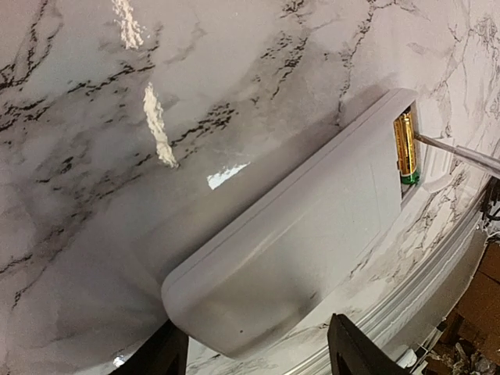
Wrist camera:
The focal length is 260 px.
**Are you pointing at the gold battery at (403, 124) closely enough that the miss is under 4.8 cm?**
no

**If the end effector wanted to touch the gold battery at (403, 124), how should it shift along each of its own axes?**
right: 6.4 cm, up: 7.3 cm, forward: 4.1 cm

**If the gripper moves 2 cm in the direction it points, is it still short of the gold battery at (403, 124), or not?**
yes

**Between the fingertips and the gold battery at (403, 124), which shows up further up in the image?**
the gold battery at (403, 124)

